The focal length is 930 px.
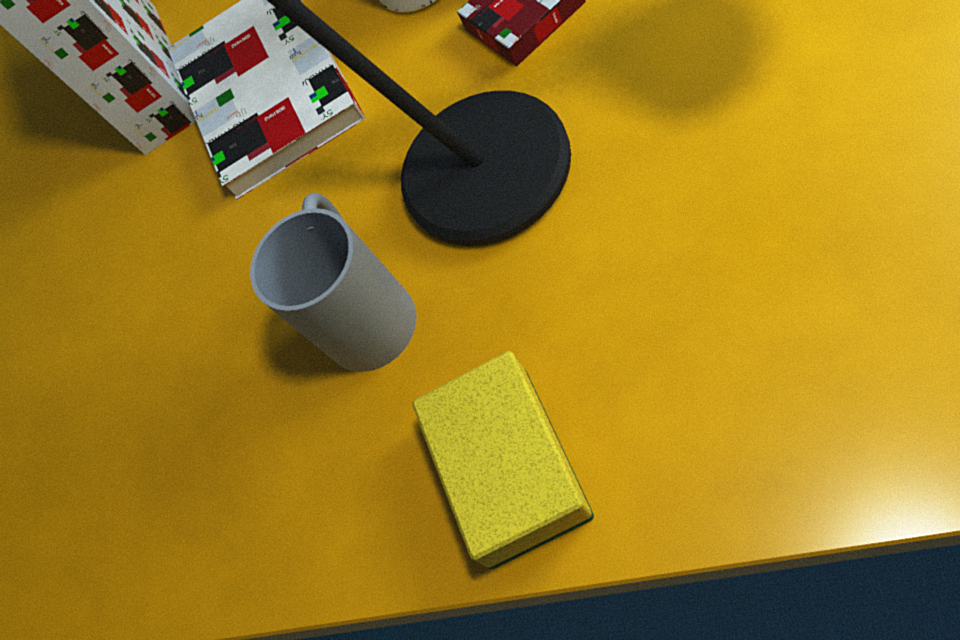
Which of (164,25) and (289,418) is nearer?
(289,418)

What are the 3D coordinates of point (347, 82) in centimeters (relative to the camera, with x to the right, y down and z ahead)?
(-11.1, -19.8, 77.7)

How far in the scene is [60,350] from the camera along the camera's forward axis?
0.756 m

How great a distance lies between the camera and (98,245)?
0.792 metres

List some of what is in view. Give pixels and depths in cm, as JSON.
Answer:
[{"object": "book", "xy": [261, 92], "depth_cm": 77.4}]

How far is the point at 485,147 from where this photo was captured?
679 millimetres

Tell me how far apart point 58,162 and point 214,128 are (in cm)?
18.5

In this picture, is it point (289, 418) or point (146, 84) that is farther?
point (146, 84)

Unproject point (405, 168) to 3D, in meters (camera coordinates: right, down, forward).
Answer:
(-0.056, -0.113, 0.695)

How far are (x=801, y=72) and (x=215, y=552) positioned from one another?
1.698 ft

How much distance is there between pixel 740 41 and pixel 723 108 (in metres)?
0.058

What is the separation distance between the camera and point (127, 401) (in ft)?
2.333

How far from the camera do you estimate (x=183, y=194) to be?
0.785 m

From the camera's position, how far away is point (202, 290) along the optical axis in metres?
0.733

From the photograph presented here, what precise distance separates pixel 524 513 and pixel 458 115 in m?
0.314

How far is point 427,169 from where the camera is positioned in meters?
0.687

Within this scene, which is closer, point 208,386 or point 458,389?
point 458,389

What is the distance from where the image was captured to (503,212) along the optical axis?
65.0 centimetres
